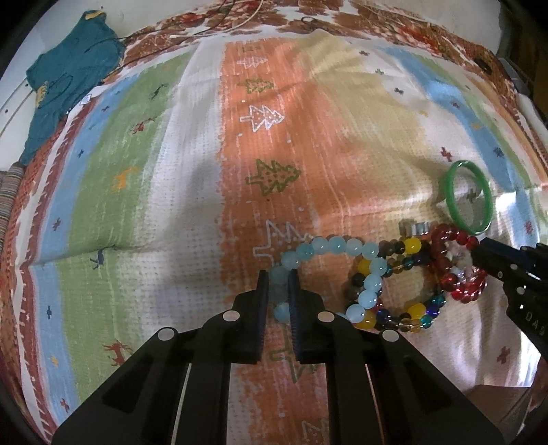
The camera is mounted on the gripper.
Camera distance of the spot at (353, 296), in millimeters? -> Around 123 mm.
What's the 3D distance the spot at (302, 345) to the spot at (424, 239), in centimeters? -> Around 12.6 cm.
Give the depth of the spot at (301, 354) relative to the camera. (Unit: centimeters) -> Around 6.2 cm.
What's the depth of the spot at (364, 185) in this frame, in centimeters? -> Around 14.7 cm.
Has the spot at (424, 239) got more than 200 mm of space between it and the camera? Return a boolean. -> False
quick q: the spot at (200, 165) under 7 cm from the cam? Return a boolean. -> False
